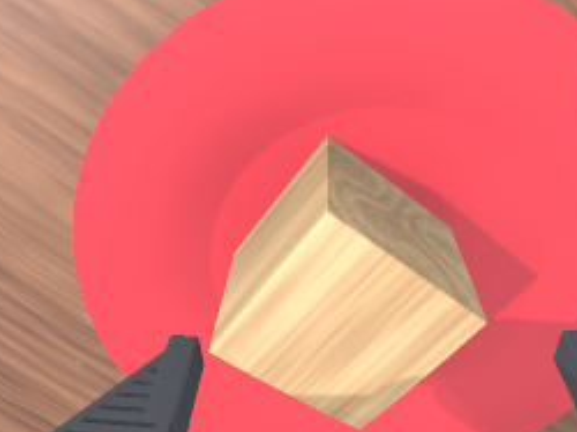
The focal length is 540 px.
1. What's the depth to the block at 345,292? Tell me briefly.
11.1 centimetres, roughly.
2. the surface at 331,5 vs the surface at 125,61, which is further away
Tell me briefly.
The surface at 125,61, I'd say.
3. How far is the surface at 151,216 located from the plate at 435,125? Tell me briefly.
Approximately 8.3 centimetres.
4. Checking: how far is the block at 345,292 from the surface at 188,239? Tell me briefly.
My estimate is 6.3 centimetres.
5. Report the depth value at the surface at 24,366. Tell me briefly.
Approximately 19.9 centimetres.
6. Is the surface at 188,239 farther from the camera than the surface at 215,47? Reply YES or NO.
YES
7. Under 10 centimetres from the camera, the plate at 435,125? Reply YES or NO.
NO
